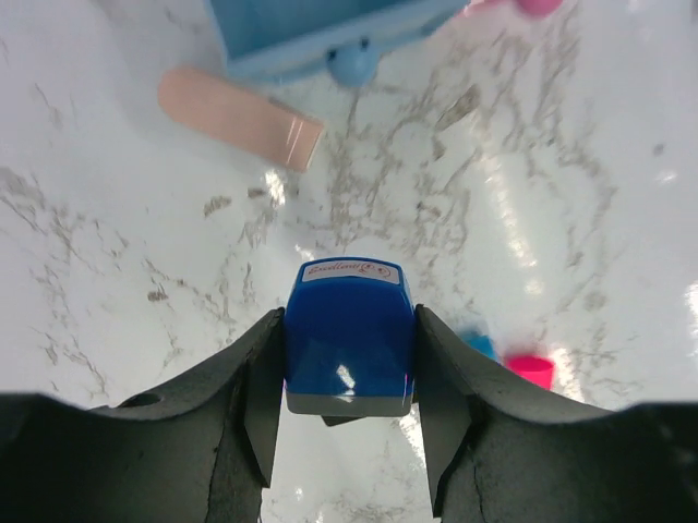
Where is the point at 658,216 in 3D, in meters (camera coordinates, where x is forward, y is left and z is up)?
(0.226, -0.162, 0.025)

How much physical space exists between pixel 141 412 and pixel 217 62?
17.4 centimetres

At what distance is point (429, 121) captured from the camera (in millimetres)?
205

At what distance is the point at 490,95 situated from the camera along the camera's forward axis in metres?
0.20

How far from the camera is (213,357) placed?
98 mm

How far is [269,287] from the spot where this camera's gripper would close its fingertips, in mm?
92

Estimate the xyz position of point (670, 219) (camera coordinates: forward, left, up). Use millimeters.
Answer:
(227, -169, 23)

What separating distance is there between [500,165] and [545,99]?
0.04 metres

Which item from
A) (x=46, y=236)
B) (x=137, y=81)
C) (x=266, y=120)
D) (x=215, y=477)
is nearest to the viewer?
(x=215, y=477)

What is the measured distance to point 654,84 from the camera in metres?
0.20

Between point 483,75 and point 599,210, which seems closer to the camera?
point 483,75

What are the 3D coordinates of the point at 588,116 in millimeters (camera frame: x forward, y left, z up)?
(207, -114, 72)

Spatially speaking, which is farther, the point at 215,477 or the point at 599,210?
the point at 599,210

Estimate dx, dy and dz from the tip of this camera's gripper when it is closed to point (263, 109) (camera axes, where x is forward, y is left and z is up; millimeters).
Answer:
(17, 34, 79)

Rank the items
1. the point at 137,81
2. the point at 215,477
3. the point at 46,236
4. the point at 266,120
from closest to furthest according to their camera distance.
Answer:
1. the point at 215,477
2. the point at 266,120
3. the point at 137,81
4. the point at 46,236

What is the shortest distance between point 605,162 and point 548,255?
2.14 inches

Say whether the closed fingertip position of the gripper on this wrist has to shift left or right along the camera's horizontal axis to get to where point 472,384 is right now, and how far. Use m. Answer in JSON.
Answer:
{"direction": "right", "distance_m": 0.024}

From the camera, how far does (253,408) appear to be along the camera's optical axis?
9.2cm

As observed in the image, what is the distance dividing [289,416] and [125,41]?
214 mm

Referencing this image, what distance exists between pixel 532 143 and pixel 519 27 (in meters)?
0.05

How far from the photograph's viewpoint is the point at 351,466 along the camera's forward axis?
27.6 centimetres

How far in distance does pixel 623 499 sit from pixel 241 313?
0.21 metres

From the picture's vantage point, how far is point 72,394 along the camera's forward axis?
0.25m

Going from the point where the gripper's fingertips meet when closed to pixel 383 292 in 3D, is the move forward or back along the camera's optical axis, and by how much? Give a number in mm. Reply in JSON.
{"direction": "back", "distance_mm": 21}

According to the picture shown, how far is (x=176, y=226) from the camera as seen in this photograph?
21.6cm

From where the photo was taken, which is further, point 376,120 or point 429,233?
point 429,233

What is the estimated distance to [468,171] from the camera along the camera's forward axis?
21.4cm
